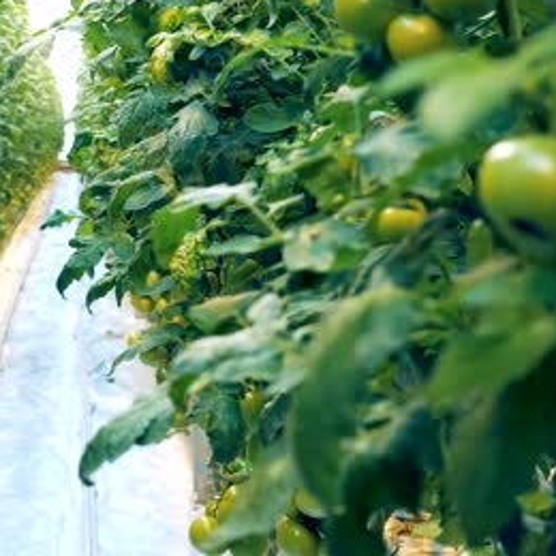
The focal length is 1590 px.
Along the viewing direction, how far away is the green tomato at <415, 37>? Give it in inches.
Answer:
about 57.5 inches
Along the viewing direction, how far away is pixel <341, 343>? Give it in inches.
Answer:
about 46.9 inches
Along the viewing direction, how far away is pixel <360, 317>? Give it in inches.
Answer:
about 47.1 inches
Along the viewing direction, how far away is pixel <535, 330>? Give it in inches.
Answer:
about 44.4 inches
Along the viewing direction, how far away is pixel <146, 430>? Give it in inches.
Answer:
about 63.0 inches
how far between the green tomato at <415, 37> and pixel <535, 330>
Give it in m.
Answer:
about 0.421 meters
